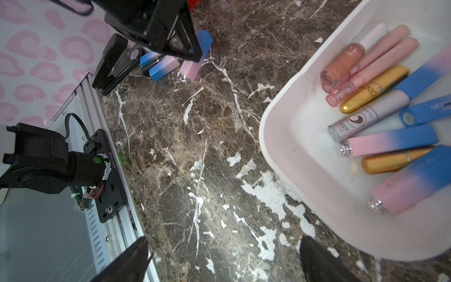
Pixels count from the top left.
The side offset from the fingertips to the orange-pink bottle at (x=351, y=55) works out to 5.8 inches right.
The distance between the lens and the gold tube at (x=389, y=162) is 6.6 inches.
Measured along the approach axis, the fingertips are short of the orange-pink bottle at (x=351, y=55) by 5.7 inches.
The gold tube at (x=389, y=162) is positioned to the gripper's right.
